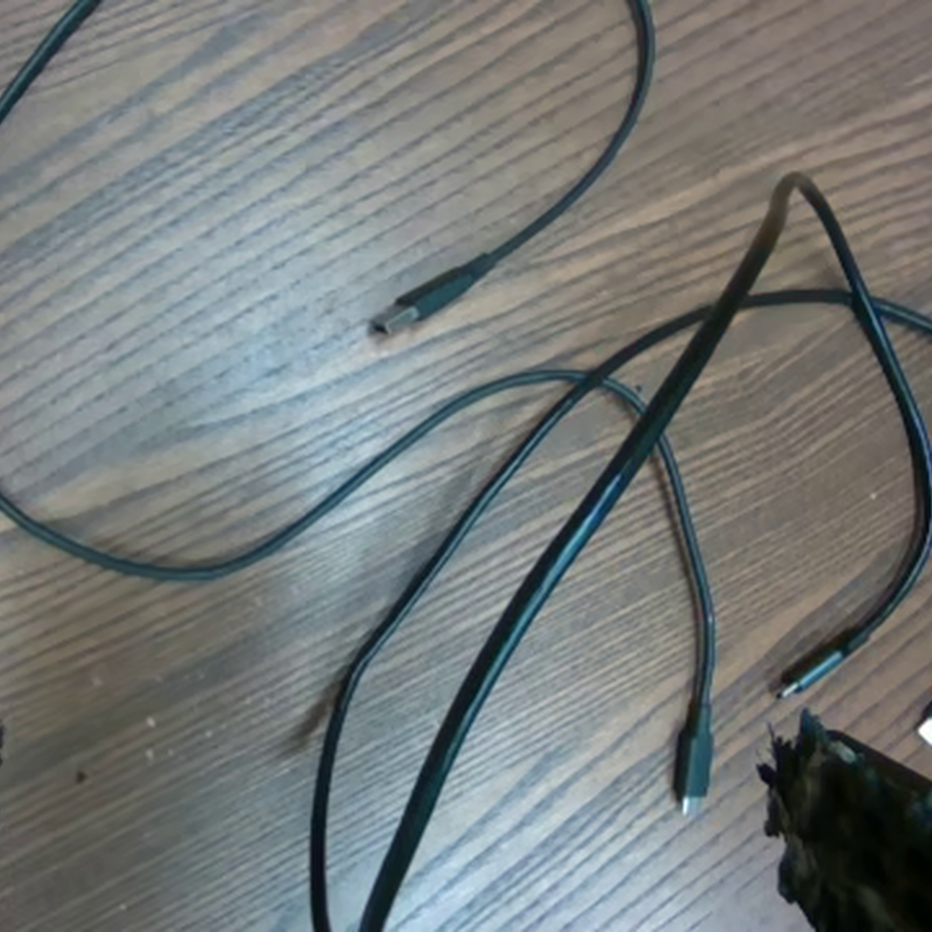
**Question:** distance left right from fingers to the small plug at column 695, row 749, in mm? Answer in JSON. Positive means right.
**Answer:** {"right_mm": 113}

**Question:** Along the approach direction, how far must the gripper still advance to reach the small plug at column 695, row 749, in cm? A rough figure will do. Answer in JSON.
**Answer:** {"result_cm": 16}

